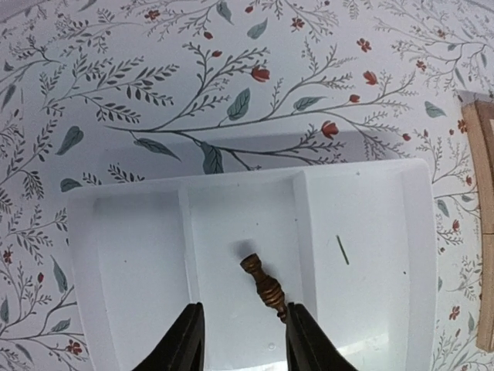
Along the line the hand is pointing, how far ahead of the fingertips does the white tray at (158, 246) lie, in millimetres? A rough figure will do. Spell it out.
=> eighty-two millimetres
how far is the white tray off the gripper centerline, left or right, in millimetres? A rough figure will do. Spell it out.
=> left sixty-four millimetres
